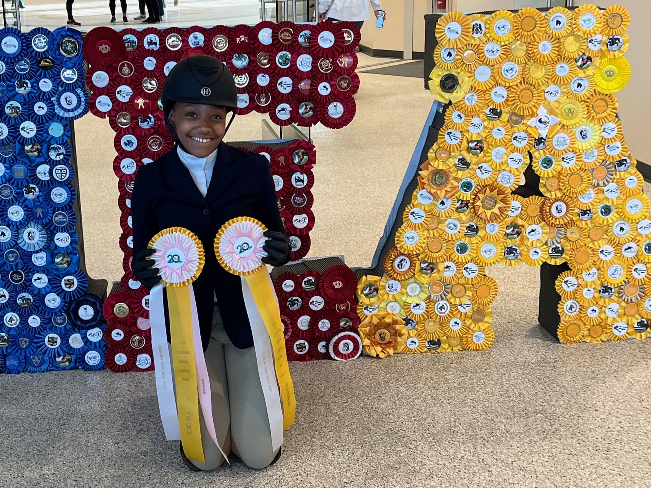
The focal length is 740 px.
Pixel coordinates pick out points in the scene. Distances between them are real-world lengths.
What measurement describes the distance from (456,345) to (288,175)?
0.85 m

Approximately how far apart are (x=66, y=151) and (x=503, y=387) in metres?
1.57

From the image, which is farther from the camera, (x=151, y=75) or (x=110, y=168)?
(x=110, y=168)

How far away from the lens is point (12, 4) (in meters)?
2.50

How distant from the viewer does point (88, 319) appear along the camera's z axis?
247 centimetres

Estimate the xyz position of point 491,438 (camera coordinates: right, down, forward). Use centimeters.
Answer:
(47, 55, 213)

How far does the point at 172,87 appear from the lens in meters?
1.82

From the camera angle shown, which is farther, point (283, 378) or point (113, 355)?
point (113, 355)

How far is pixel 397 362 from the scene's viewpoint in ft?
8.40

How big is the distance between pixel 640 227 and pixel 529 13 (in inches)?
32.6

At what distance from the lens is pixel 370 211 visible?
420 centimetres

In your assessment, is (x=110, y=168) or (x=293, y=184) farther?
(x=110, y=168)

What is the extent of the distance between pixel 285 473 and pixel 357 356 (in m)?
0.68

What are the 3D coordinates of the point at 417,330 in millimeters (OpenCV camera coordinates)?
(319, 300, 2604)

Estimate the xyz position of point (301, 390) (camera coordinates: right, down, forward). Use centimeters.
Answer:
(-8, 47, 239)

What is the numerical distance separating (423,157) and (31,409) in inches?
58.4

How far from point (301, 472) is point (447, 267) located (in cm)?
90

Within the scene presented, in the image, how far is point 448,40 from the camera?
2289mm

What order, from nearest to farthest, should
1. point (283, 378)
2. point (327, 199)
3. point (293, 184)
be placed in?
point (283, 378), point (293, 184), point (327, 199)

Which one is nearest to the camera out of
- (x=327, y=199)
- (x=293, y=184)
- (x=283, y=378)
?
(x=283, y=378)

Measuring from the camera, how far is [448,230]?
98.2 inches

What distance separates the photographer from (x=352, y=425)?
2.20 m

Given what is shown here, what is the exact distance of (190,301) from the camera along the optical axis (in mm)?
1905
